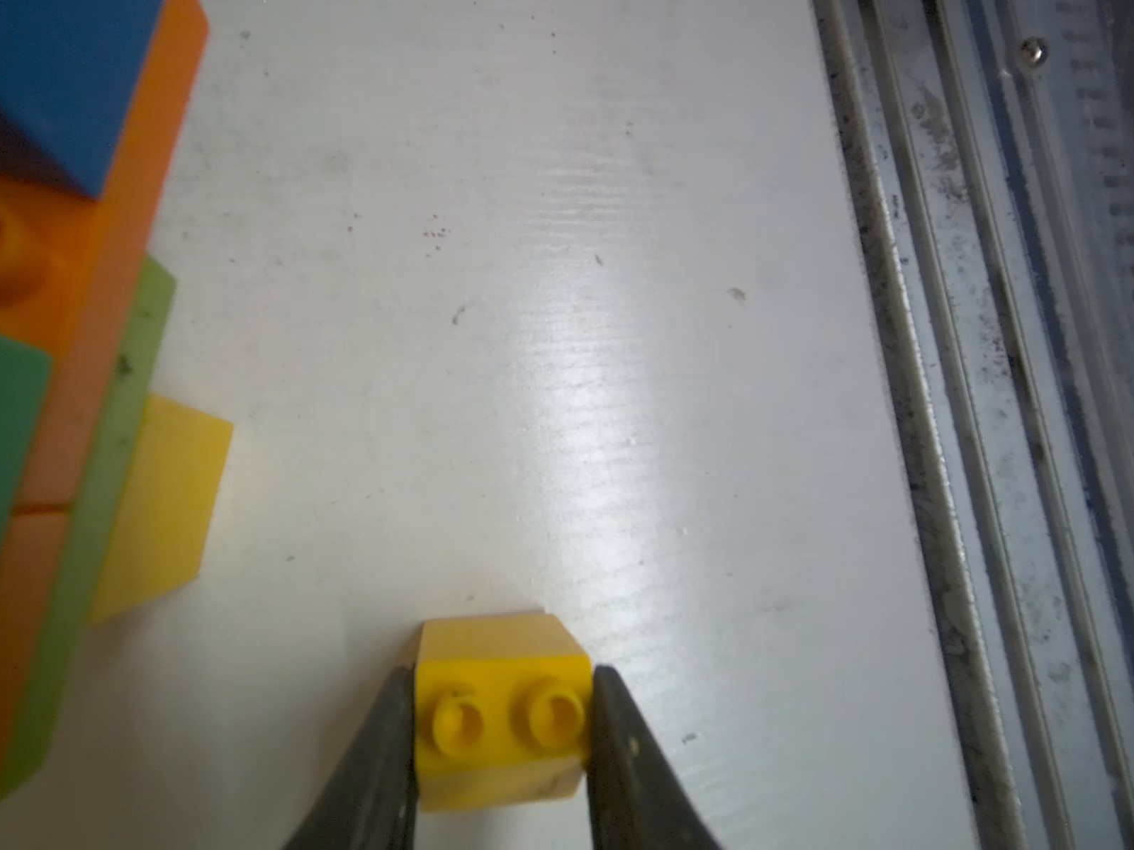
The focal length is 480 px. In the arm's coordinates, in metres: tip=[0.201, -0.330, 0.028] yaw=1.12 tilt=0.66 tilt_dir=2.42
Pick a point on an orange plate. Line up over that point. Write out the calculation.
Orange plate: at (12, 255)
Going straight down, the gripper lands at: (505, 691)
Gap right in the image ~ -0.060 m
Gap up in the image ~ 0.059 m
Image right, in the arm's axes = (cos(yaw), sin(yaw)) = (cos(1.12), sin(1.12)) = (0.436, 0.900)
Image up, in the arm's axes = (-sin(yaw), cos(yaw)) = (-0.900, 0.436)
Move = gap right * image right + gap up * image up = -0.060 * (0.436, 0.900) + 0.059 * (-0.900, 0.436) = (-0.079, -0.028) m
Goal = tip + move = (0.201, -0.330) + (-0.079, -0.028) = (0.122, -0.358) m
Distance to move = sqrt((-0.079)**2 + (-0.028)**2) = 0.084 m
Lined up before the move (within 0.02 m)? 0.084 >= 0.02, so no
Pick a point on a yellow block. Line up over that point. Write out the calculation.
Yellow block: at (503, 671)
Going straight down, the gripper lands at: (505, 691)
Gap right in the image ~ -0.003 m
Gap up in the image ~ 0.008 m
Image right, in the arm's axes = (cos(yaw), sin(yaw)) = (cos(1.12), sin(1.12)) = (0.436, 0.900)
Image up, in the arm's axes = (-sin(yaw), cos(yaw)) = (-0.900, 0.436)
Move = gap right * image right + gap up * image up = -0.003 * (0.436, 0.900) + 0.008 * (-0.900, 0.436) = (-0.009, 0.001) m
Goal = tip + move = (0.201, -0.330) + (-0.009, 0.001) = (0.192, -0.329) m
Distance to move = sqrt((-0.009)**2 + 0.001**2) = 0.009 m
Lined up before the move (within 0.02 m)? 0.009 < 0.02, so yes
